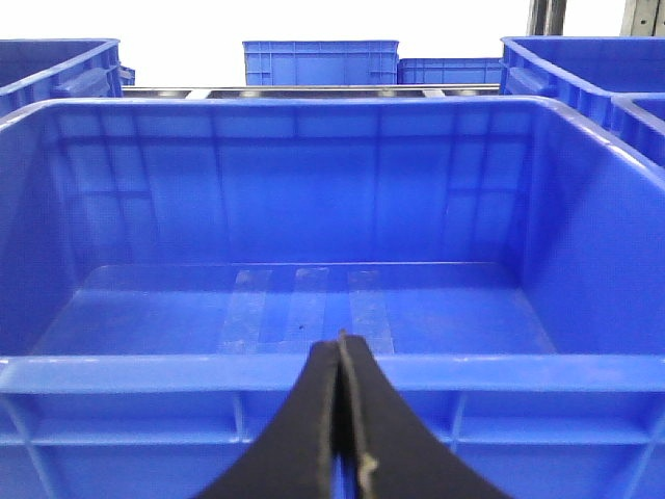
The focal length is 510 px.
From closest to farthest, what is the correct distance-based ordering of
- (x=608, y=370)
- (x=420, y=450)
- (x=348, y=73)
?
1. (x=420, y=450)
2. (x=608, y=370)
3. (x=348, y=73)

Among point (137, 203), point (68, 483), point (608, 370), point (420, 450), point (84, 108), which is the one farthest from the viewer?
point (137, 203)

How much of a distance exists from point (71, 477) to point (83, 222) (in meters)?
0.321

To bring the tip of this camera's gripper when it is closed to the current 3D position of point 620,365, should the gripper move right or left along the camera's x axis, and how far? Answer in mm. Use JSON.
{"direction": "right", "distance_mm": 85}

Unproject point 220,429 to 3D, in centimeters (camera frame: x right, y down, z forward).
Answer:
(-3.8, 6.3, 16.9)

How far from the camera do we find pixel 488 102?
40.9 centimetres

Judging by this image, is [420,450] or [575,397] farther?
[575,397]

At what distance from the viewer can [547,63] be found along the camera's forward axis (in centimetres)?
53.1

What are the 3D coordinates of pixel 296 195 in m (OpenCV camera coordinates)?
(-0.035, -0.038, 0.448)

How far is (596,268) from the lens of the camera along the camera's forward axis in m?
0.327

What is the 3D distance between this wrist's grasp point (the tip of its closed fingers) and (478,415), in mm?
73

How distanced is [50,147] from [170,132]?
0.095m

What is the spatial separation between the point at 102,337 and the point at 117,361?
262mm

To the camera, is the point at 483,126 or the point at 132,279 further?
the point at 132,279

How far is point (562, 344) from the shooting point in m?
0.368

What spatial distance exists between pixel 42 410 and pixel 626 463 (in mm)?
196

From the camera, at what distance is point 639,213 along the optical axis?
0.286 m

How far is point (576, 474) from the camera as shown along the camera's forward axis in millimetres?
185

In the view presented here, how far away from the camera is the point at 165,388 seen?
151mm

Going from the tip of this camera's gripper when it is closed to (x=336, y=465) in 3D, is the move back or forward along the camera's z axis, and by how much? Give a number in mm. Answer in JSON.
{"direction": "back", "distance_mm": 29}

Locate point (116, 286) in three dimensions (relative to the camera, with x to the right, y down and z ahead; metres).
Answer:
(-0.196, 0.043, 0.458)

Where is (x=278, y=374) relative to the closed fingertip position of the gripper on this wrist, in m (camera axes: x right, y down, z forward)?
(-0.018, 0.009, 0.037)

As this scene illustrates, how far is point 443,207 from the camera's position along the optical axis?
452 mm

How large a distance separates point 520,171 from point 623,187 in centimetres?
13.4

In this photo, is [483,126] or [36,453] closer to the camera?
[36,453]

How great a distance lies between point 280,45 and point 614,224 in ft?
3.178

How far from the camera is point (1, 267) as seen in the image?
353mm
